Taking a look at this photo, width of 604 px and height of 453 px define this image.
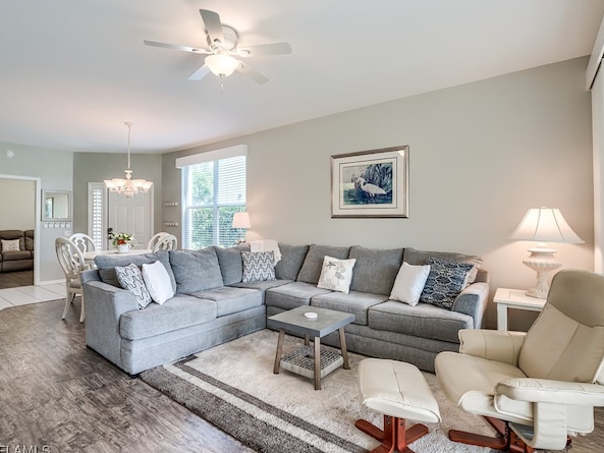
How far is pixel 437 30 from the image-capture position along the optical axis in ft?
7.94

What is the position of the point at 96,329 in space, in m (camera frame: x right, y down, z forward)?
(-1.89, 0.94, 3.05)

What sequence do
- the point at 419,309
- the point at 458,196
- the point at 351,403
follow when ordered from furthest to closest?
the point at 458,196 > the point at 419,309 > the point at 351,403

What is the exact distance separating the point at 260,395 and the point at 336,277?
1.65 meters

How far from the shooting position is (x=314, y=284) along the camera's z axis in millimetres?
4140

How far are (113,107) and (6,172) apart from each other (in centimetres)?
358

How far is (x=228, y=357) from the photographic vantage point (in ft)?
10.00

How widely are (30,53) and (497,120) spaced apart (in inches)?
167

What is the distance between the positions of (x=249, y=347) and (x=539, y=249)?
9.00 ft

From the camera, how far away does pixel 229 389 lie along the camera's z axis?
2478mm

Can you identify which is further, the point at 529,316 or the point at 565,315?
the point at 529,316

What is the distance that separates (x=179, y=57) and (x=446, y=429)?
11.0ft

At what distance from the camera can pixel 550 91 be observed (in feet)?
9.89

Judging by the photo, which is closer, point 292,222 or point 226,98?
point 226,98

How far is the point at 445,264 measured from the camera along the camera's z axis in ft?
10.5

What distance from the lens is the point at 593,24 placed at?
7.81 feet

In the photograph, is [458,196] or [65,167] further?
[65,167]

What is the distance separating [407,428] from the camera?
2048 millimetres

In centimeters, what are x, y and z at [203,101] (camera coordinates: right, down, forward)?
(-117, -149, 390)

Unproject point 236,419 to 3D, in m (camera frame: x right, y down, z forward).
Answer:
(-0.41, 1.22, 2.11)

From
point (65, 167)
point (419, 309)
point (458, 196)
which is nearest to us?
point (419, 309)

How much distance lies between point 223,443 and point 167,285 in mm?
1757

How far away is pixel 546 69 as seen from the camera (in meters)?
3.03
